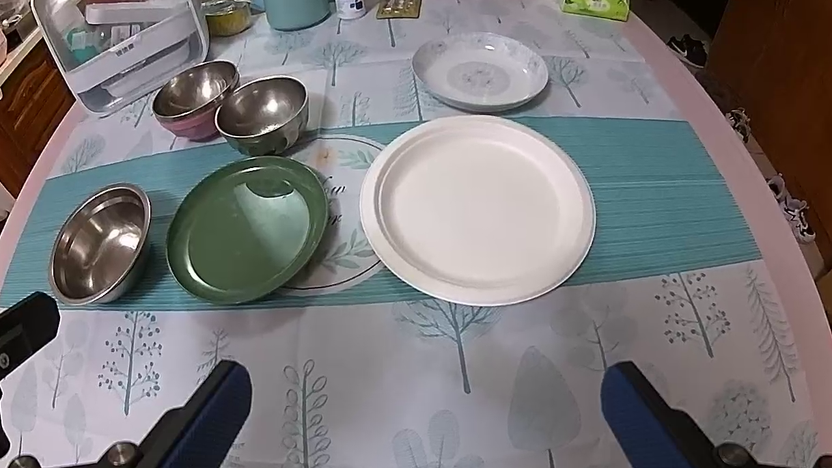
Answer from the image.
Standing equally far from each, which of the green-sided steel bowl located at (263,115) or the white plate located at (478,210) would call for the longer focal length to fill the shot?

The green-sided steel bowl

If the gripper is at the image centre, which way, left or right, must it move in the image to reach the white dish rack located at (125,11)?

Left

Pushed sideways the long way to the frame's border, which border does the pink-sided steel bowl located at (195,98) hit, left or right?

Right

